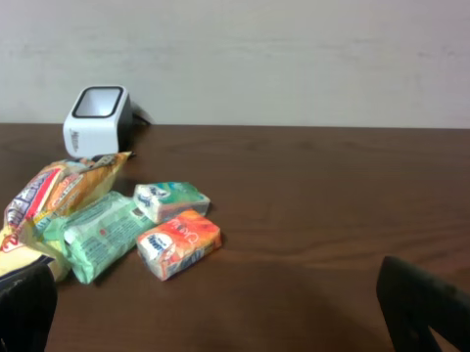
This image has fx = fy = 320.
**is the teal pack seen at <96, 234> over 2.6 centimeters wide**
Yes.

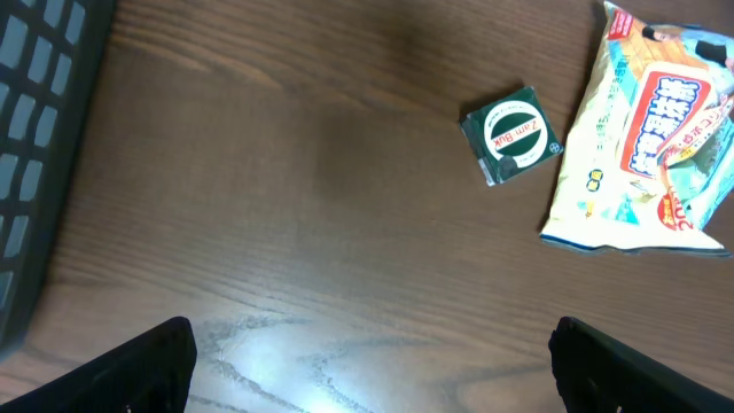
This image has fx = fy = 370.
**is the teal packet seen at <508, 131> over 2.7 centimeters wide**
Yes.

